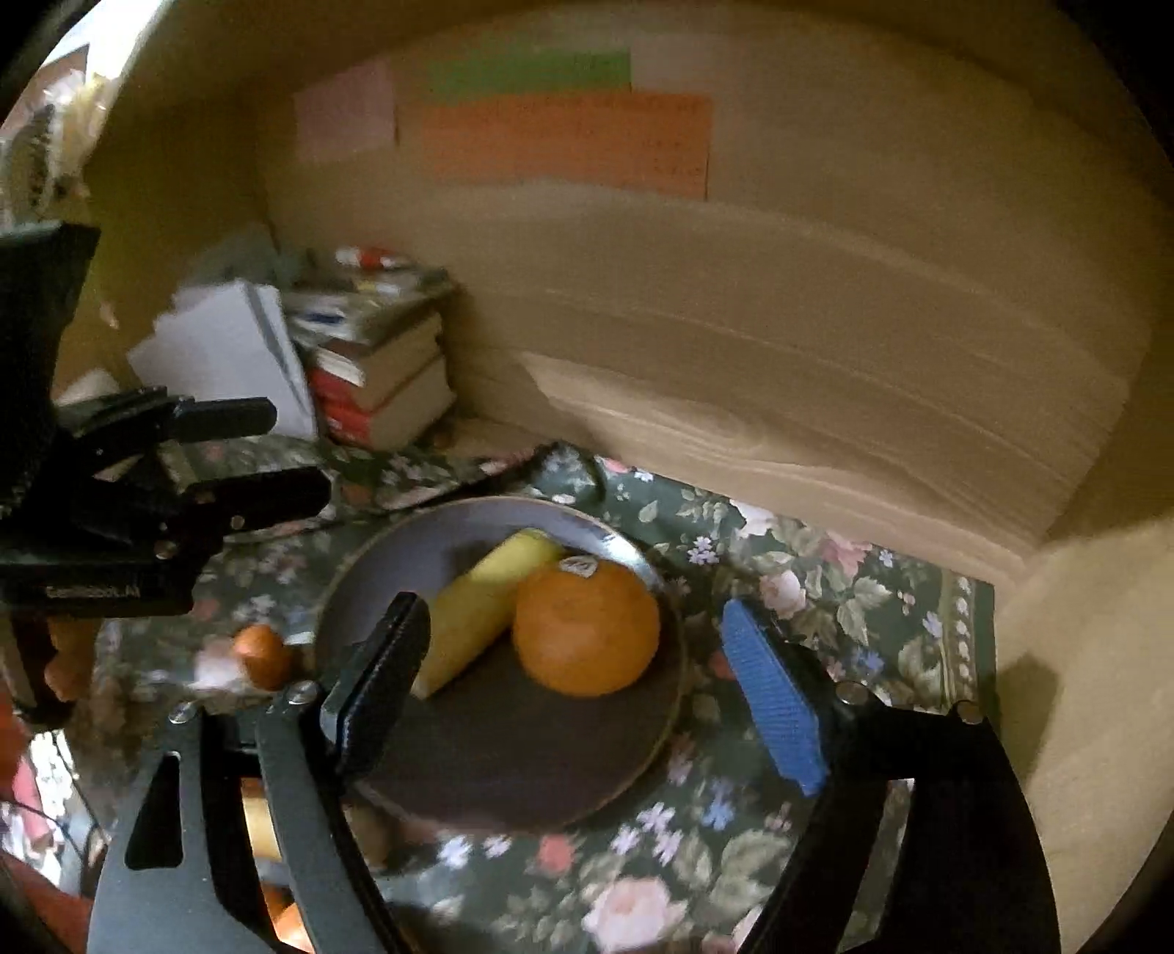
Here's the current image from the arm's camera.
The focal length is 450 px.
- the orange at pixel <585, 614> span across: 6.5 centimeters.
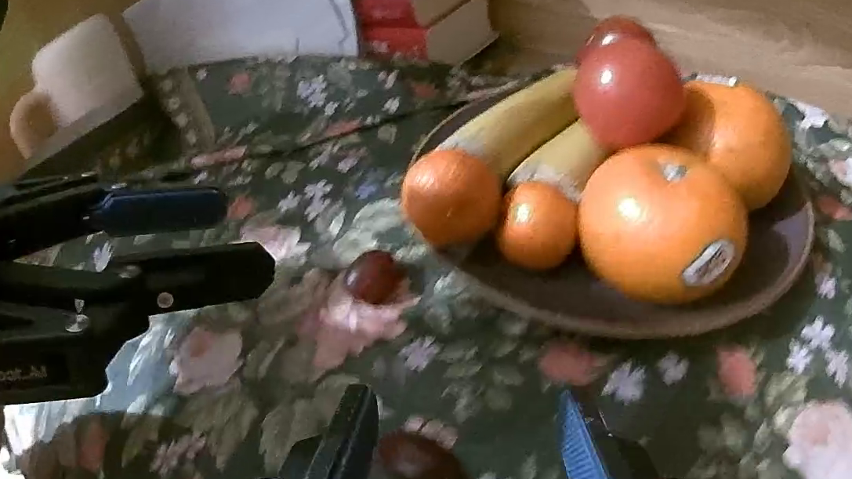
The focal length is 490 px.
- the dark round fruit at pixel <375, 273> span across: 2.3 centimeters.
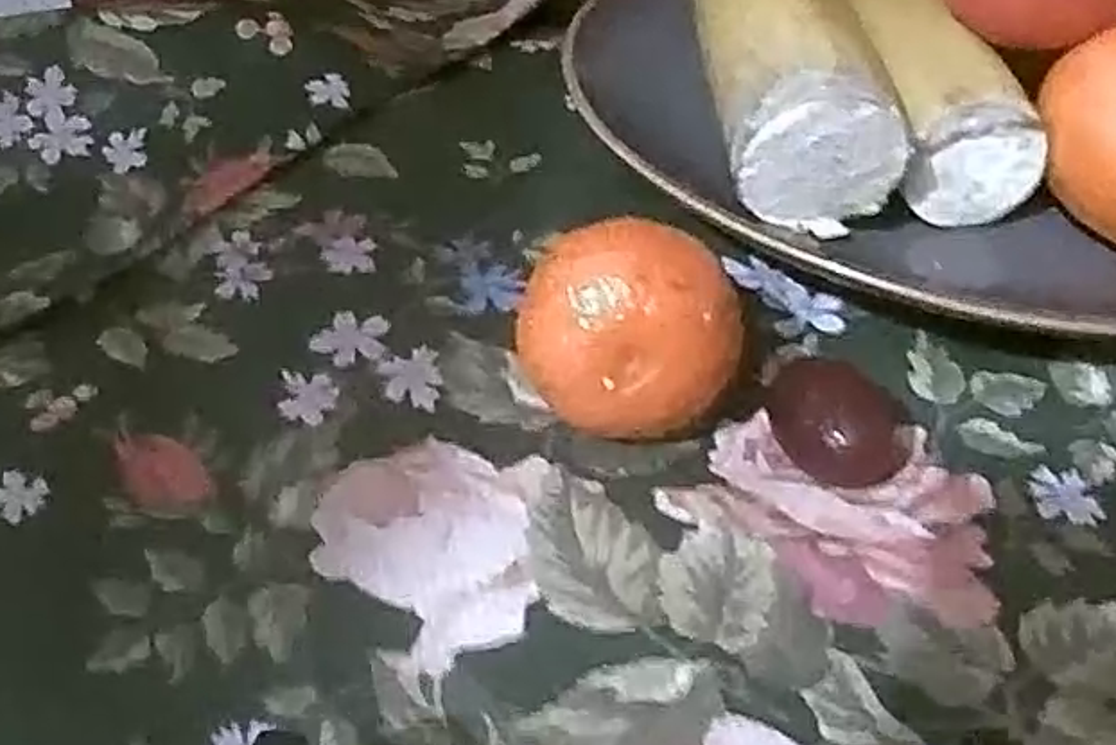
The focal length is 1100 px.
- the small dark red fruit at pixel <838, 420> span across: 2.6 centimeters.
